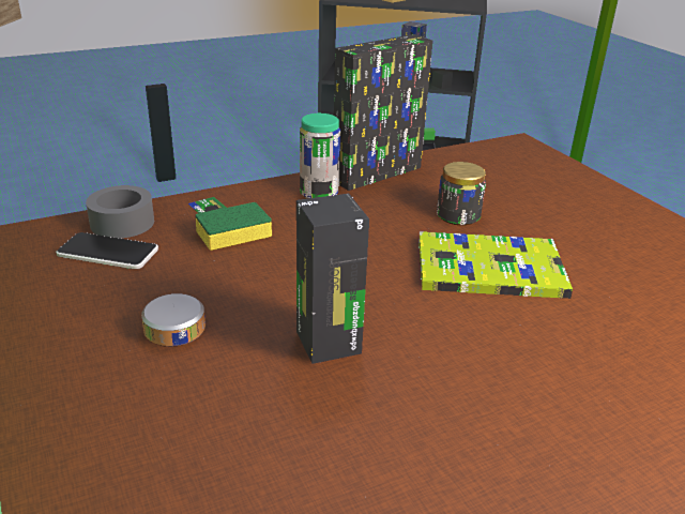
- Could you estimate how far the jar at (461, 193) is from the camera? Use centimetres. Number only.
= 123.9
- Which sits further from the lens, the box at (331, 276) or the point at (280, 265)?
= point at (280, 265)
- Of the two, the point at (232, 343) and the book at (492, 265), which is closest to the camera?
= point at (232, 343)
- Estimate the distance from the camera to the point at (429, 255). Use centimetres. Number only.
= 115.2
